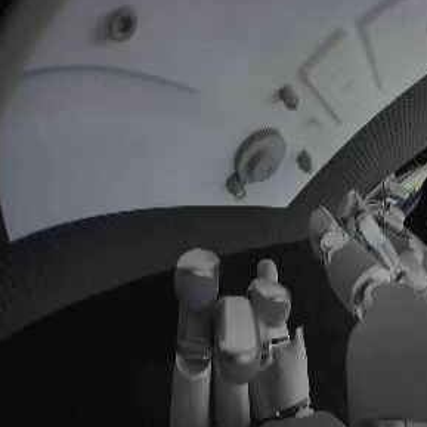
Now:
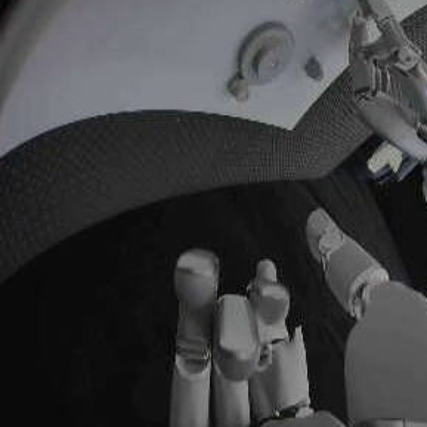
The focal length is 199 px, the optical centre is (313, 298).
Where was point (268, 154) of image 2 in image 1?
[264, 228]
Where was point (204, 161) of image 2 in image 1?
[206, 241]
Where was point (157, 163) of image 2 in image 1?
[164, 246]
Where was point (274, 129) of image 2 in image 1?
[269, 209]
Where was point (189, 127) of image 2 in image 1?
[193, 218]
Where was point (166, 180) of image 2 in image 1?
[171, 258]
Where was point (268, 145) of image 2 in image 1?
[264, 222]
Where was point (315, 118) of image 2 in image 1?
[308, 195]
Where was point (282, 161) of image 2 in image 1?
[278, 231]
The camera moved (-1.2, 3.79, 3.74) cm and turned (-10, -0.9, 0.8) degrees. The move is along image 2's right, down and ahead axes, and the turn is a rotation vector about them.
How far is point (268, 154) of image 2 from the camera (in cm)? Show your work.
Same point in image 1: (264, 228)
Lens distortion: too large to triangulate
Depth ≈ 34.2 cm
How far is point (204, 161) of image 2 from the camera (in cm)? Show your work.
Same point in image 1: (206, 241)
Lens distortion: too large to triangulate
Depth ≈ 23.7 cm
